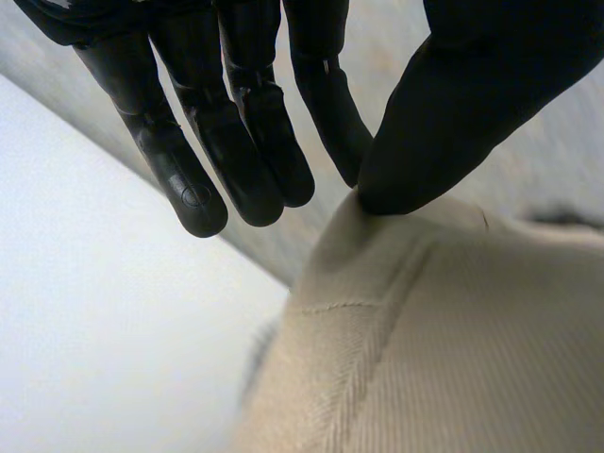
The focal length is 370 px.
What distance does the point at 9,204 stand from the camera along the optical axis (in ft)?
1.662

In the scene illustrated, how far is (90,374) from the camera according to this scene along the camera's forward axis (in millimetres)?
480

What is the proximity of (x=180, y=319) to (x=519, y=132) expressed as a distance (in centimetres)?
49.0

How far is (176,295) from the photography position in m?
0.505

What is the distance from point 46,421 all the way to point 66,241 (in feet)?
0.756

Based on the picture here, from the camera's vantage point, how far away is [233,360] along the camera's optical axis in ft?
1.622

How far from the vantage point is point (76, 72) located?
1.885 ft

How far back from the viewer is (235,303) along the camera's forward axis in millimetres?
504

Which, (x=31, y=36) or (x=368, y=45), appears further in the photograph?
(x=31, y=36)

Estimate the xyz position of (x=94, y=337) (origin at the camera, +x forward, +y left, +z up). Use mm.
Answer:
(490, 277, -144)

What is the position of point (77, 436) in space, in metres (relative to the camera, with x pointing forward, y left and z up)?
(0.461, 0.283, -0.260)

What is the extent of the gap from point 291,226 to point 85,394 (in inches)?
13.59

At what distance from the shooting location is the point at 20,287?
0.491m

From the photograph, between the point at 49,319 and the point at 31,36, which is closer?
the point at 49,319

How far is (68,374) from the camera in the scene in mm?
478

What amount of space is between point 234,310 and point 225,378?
3.53 inches

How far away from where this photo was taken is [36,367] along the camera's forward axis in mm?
475

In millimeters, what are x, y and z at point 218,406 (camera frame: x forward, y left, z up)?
(484, 111, -232)

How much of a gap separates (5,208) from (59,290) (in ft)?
0.455

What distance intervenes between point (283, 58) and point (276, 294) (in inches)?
12.55
